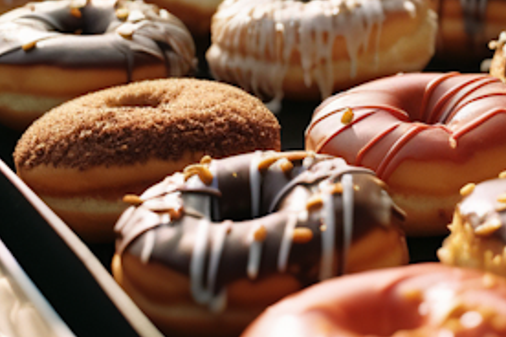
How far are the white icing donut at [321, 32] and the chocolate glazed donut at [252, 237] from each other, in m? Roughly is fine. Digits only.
0.17

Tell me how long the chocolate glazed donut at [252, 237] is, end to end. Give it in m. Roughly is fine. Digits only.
0.09

